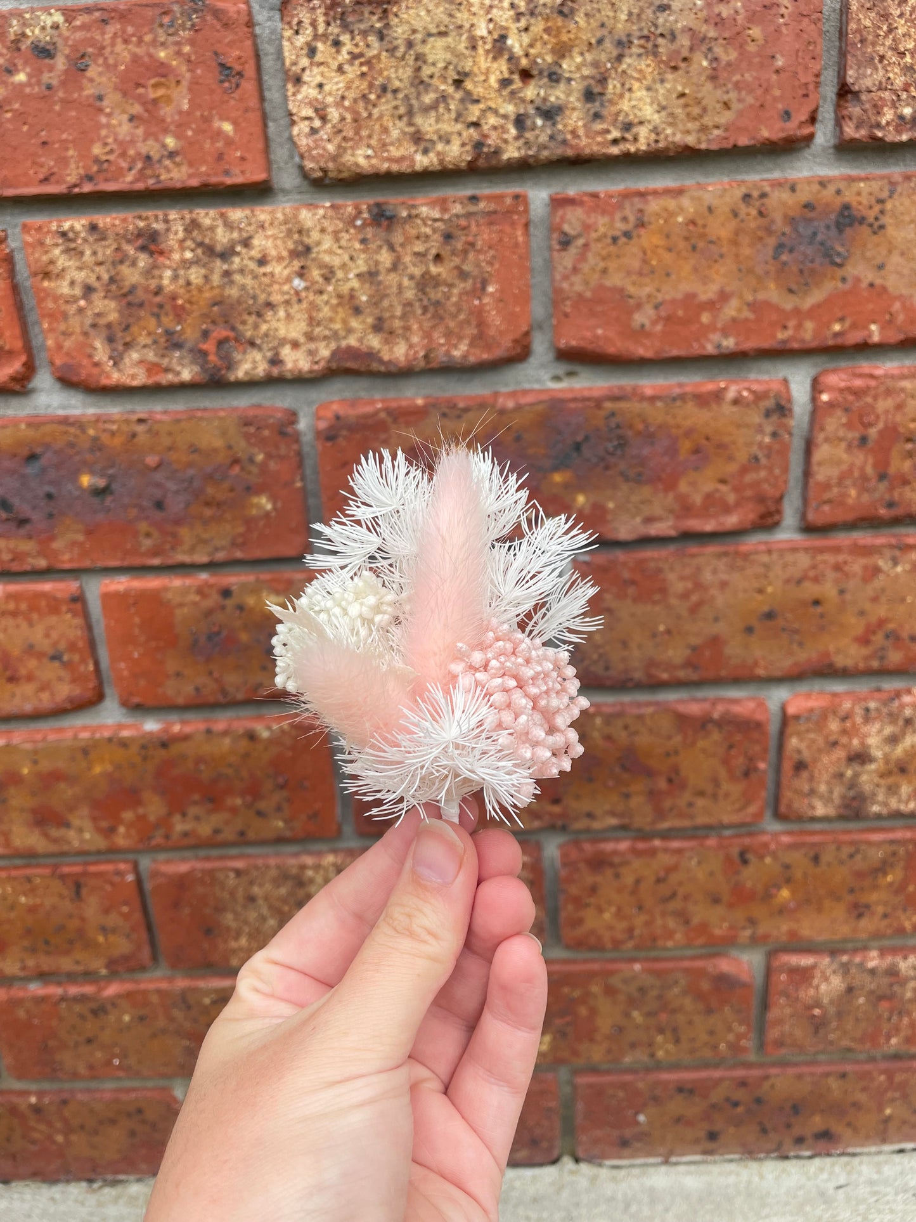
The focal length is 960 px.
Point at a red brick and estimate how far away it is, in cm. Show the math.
Pixel: (283, 291)
Edges: (38, 302), (525, 280)
Span in the image = sqrt((525 - 38)^2 + (302 - 280)^2) = 487 px
Actual span ≈ 23.0 cm
Distance = focal length * actual span / span in the image = 960 * 23.0 / 487 = 45.3 cm
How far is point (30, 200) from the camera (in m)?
0.447
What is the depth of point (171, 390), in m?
0.468
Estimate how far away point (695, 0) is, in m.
0.423
